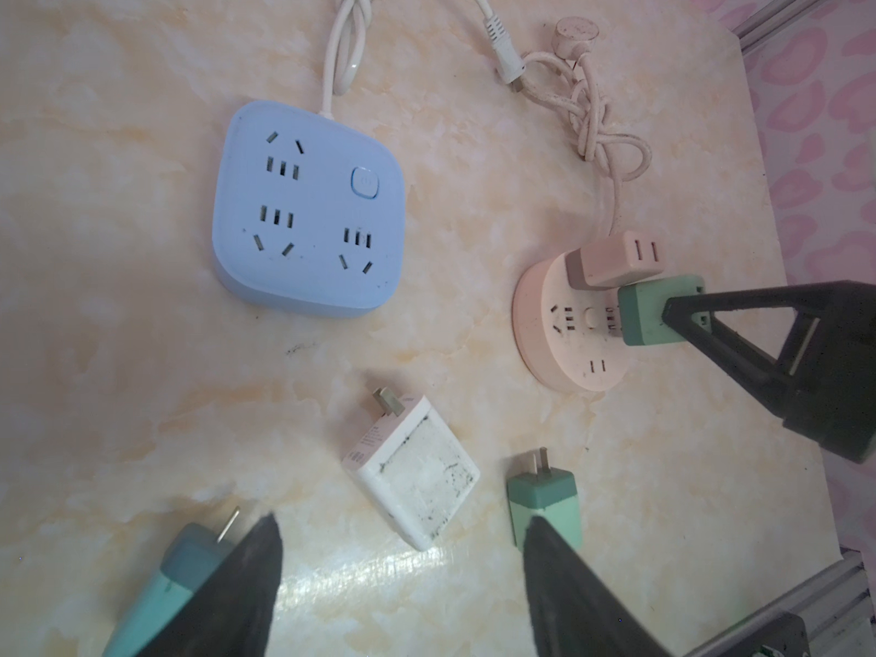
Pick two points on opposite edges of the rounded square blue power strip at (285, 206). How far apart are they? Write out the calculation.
Physical span ≈ 9.6 cm
Opposite edges: (215, 198), (404, 222)
Apparent span = √((404 − 215)² + (222 − 198)²) = 191 px
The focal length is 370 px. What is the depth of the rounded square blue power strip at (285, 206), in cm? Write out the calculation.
Depth = focal length × physical span ÷ apparent span = 370 × 9.6 ÷ 191 = 18.6 cm
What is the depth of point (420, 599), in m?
0.213
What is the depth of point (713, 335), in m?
0.214
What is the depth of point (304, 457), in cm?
19.7
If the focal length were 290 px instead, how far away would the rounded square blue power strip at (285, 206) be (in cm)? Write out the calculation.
Depth = focal length × physical span ÷ apparent span = 290 × 9.6 ÷ 191 = 14.6 cm
